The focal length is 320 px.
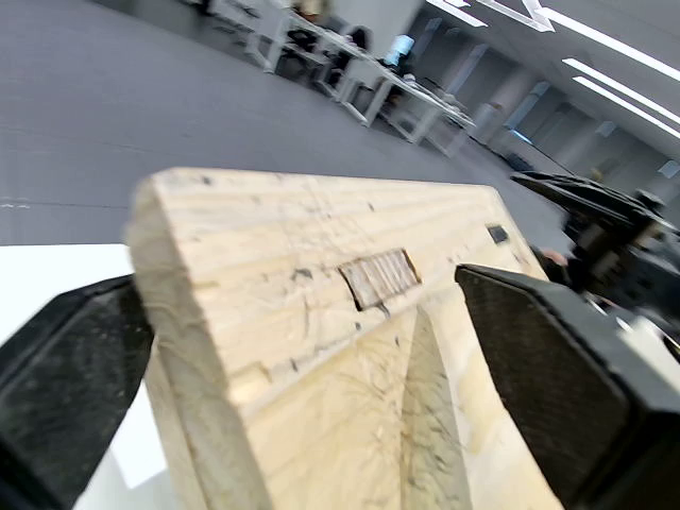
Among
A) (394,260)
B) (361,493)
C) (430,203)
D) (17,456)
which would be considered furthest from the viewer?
(430,203)

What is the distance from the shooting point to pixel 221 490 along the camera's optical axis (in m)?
0.07

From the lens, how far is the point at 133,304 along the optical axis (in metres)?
0.08

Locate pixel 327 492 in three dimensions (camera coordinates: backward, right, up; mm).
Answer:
(-68, -1, -48)

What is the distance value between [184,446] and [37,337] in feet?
0.12

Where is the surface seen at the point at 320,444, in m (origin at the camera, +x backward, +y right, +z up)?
(-0.070, -0.003, -0.039)

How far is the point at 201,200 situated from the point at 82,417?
0.05 metres

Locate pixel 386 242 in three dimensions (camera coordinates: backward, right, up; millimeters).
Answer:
(-113, 19, 8)

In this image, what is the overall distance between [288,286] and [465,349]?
79 mm

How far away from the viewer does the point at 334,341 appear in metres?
0.08

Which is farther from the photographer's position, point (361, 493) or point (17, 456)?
point (361, 493)

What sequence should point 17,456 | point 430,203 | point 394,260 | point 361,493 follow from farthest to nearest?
point 430,203
point 394,260
point 361,493
point 17,456

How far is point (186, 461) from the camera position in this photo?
7.5cm

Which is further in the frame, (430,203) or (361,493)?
(430,203)

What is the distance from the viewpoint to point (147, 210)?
70 mm

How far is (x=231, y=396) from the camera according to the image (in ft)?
0.20

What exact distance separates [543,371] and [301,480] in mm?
54

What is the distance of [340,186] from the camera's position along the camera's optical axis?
114 mm

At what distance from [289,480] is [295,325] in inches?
1.18

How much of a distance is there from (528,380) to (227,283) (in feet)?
0.23

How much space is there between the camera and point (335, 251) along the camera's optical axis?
0.10 m

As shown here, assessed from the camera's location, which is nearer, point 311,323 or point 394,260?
point 311,323

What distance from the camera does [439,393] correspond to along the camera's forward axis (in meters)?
0.10
